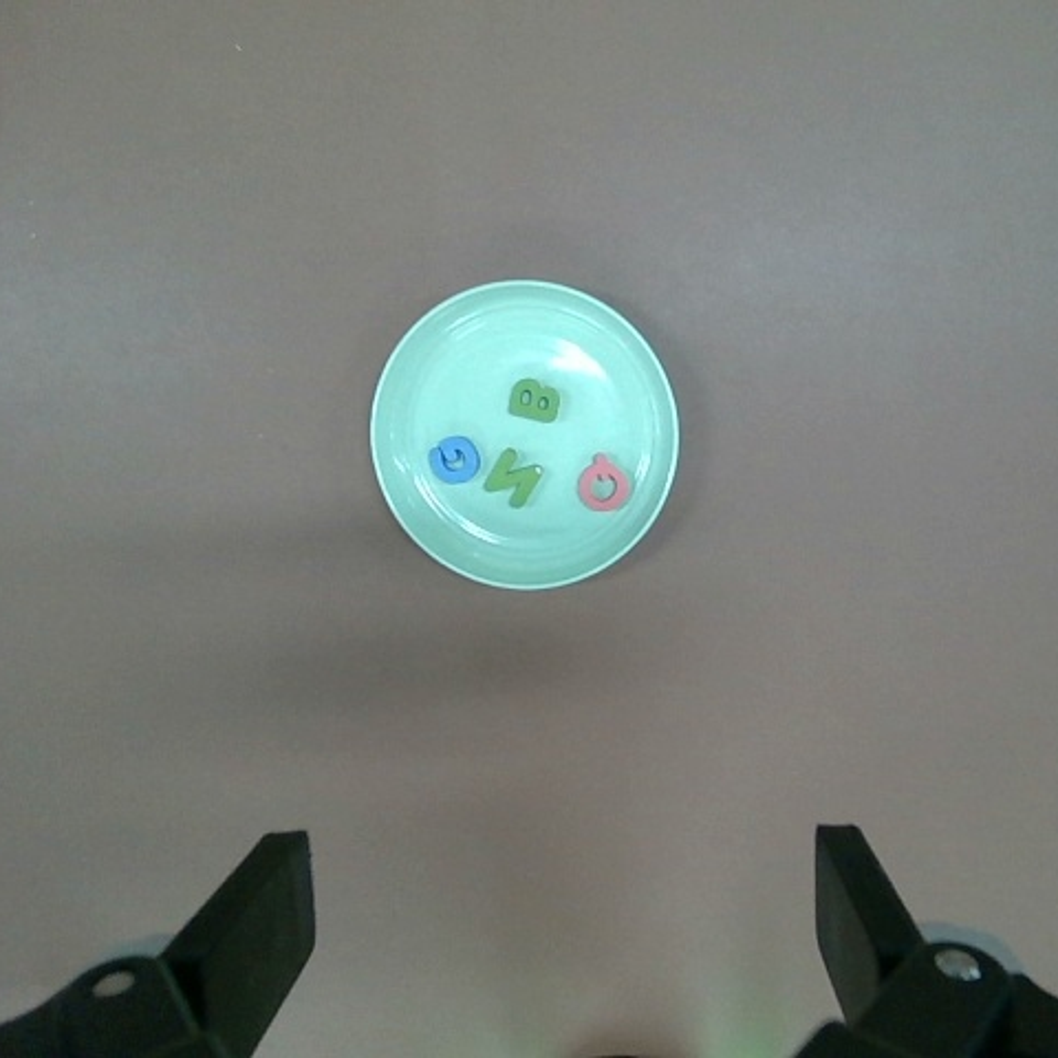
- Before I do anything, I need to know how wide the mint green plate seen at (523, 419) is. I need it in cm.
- 19.9 centimetres.
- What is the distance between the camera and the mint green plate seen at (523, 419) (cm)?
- 56.8 centimetres.
